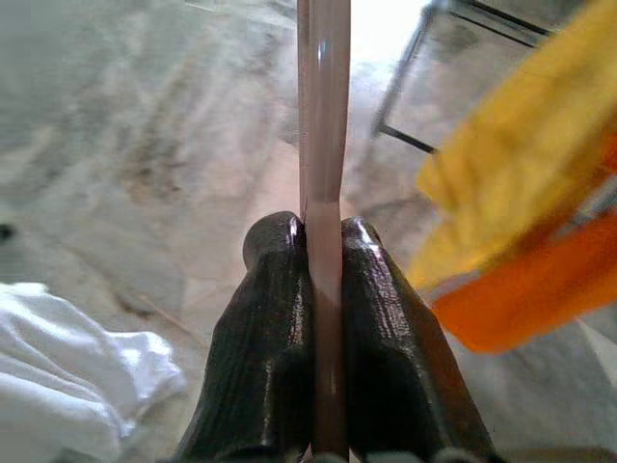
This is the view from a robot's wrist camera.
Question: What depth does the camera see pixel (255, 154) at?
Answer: Roughly 935 mm.

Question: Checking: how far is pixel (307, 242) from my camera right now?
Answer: Roughly 74 mm.

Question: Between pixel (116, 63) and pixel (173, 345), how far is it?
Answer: Roughly 759 mm.

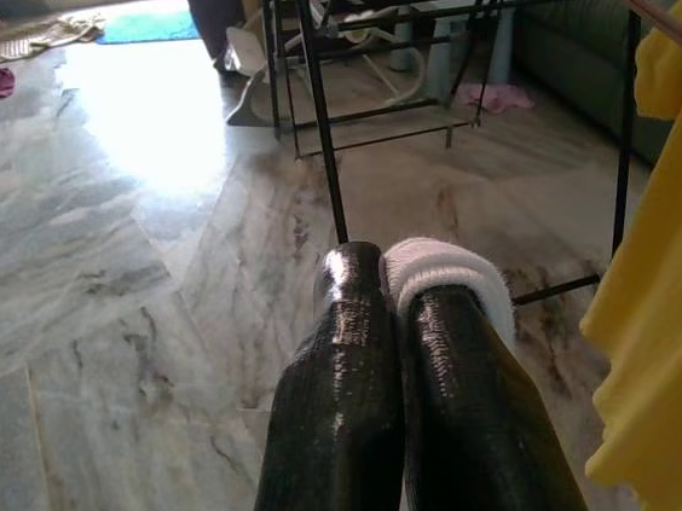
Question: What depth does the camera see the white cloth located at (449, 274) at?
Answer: Roughly 75 mm.

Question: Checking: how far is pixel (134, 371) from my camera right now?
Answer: Roughly 930 mm.

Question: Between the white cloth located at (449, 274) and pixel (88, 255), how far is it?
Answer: Roughly 1228 mm.

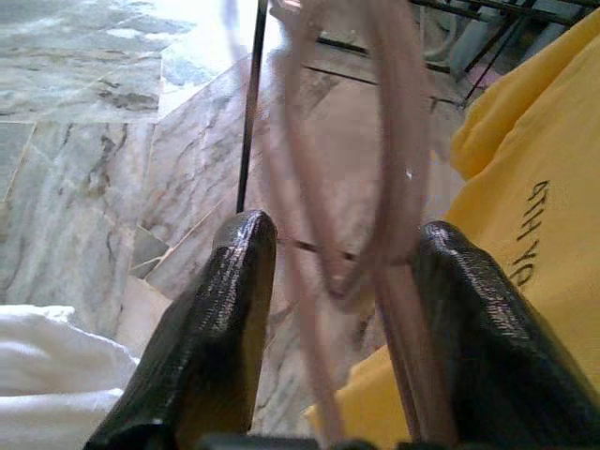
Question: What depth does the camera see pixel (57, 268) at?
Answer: Roughly 830 mm.

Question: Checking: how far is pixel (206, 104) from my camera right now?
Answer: Roughly 1128 mm.

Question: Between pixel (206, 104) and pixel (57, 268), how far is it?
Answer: Roughly 595 mm.

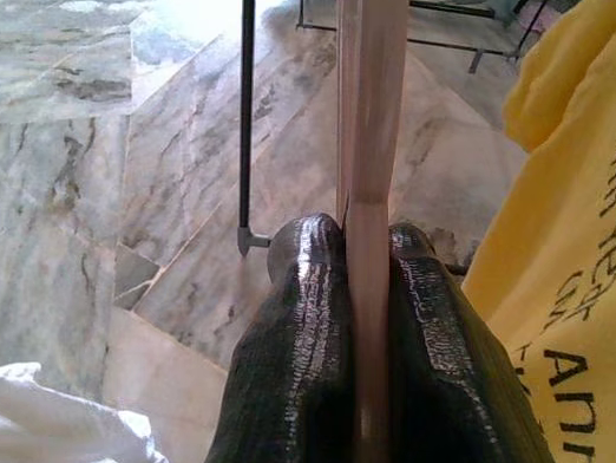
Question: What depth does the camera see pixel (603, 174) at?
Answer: Roughly 266 mm.

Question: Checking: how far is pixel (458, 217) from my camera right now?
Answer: Roughly 975 mm.

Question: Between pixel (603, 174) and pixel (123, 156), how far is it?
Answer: Roughly 939 mm.

